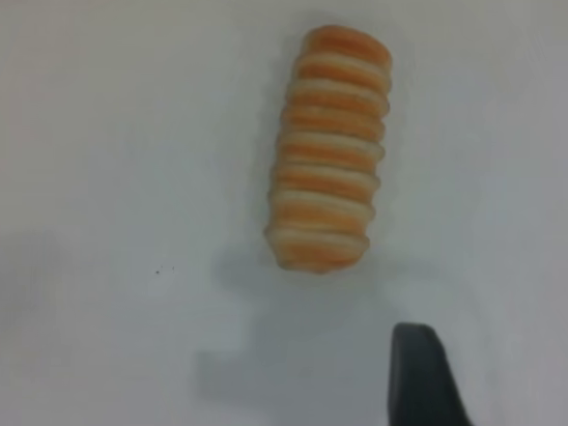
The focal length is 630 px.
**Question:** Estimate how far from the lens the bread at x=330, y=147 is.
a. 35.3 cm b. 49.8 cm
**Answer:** a. 35.3 cm

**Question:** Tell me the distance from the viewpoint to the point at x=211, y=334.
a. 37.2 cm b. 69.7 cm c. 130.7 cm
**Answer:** a. 37.2 cm

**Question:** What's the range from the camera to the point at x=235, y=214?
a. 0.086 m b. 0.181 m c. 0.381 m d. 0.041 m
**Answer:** c. 0.381 m

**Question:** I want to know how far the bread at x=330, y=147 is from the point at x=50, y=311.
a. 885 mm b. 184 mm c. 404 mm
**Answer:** b. 184 mm

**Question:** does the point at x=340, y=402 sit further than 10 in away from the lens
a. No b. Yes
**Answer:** b. Yes

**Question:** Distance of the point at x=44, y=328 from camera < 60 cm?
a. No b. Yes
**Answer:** b. Yes

